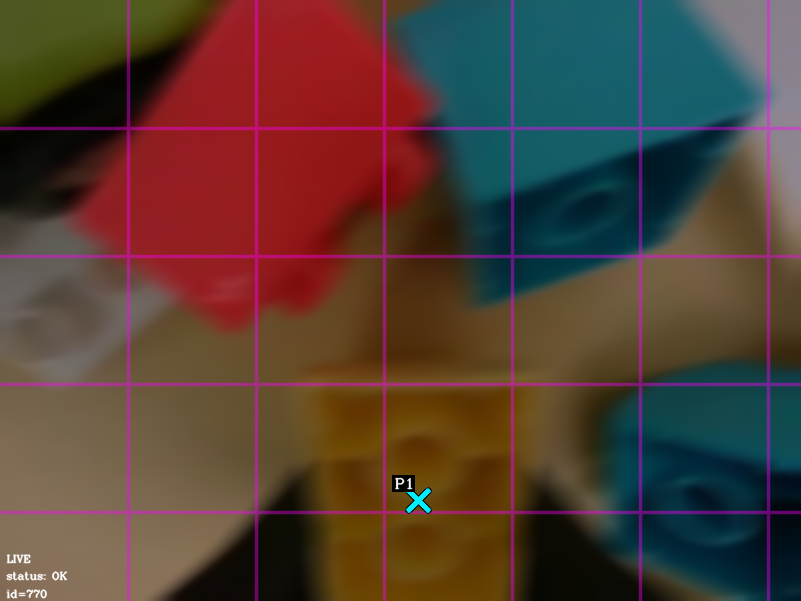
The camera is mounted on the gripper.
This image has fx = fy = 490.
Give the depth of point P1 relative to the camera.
Close to 0.075 m.
